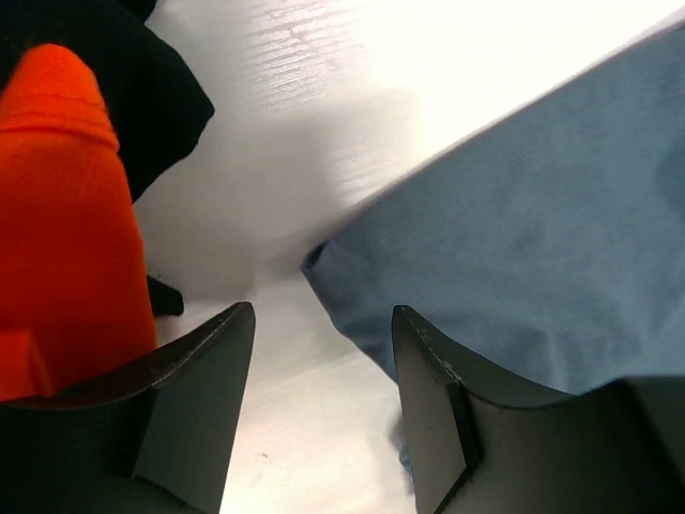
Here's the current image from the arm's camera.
Query: Should the TCP slide left or right to align with the black t-shirt at (161, 86)?
A: left
B: right
Result: A
Query: how far till the fingertips are even with the black t-shirt at (161, 86)
[cm] A rough figure will do.
Result: 1 cm
